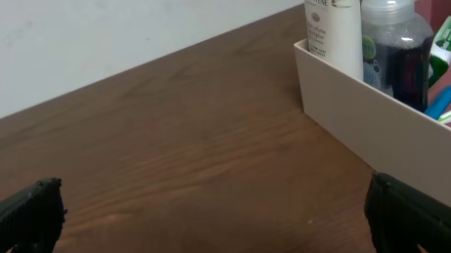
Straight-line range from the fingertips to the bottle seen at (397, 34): 25 cm.
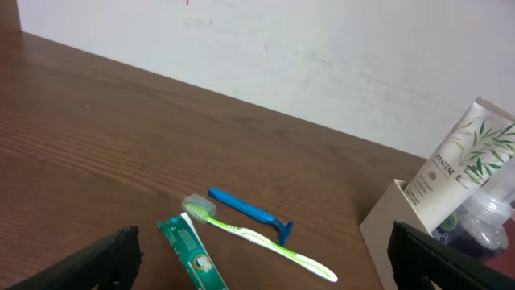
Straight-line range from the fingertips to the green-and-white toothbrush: 22 cm.
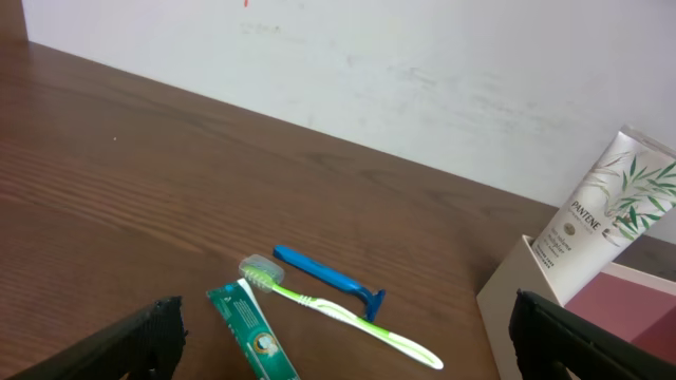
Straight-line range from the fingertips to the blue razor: 24 cm.
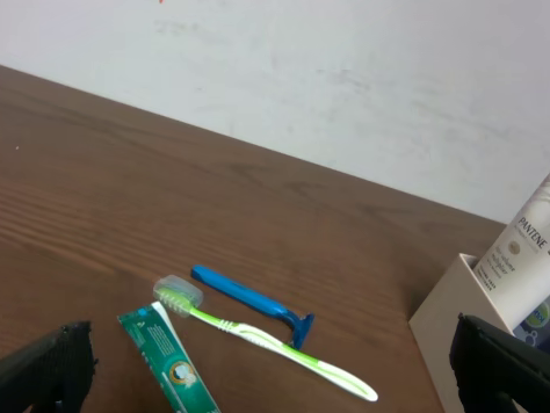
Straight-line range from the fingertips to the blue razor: 24 cm.
